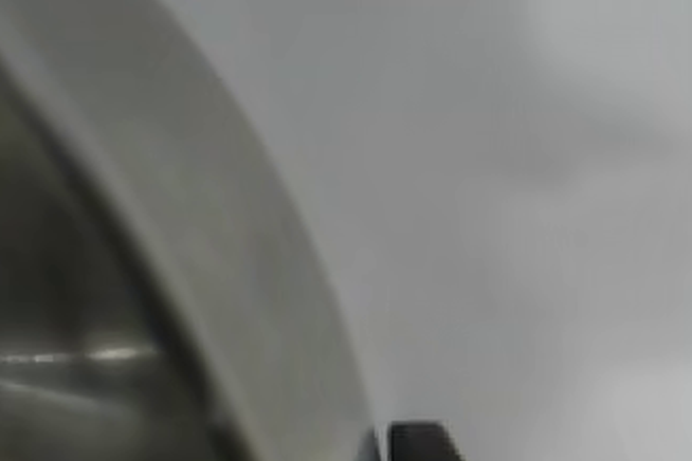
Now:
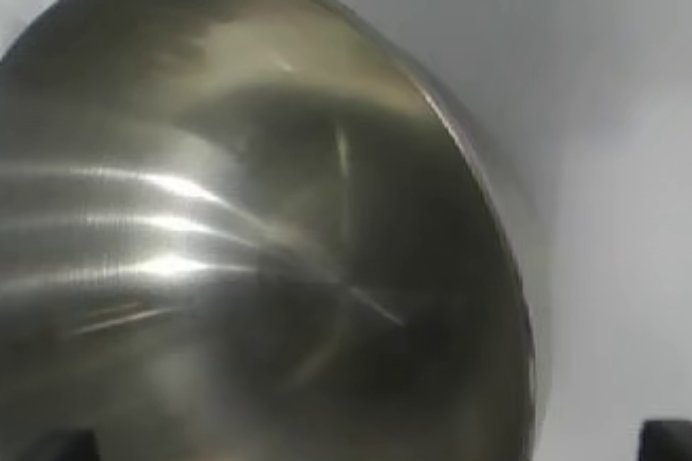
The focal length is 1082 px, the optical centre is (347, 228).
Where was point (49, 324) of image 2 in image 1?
out of view
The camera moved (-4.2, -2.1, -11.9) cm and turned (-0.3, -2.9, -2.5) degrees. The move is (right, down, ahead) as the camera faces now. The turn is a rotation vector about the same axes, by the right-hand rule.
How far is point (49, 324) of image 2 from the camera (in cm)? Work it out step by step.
Same point in image 1: out of view, so can't triangulate
Depth by eye: about 35.0 cm
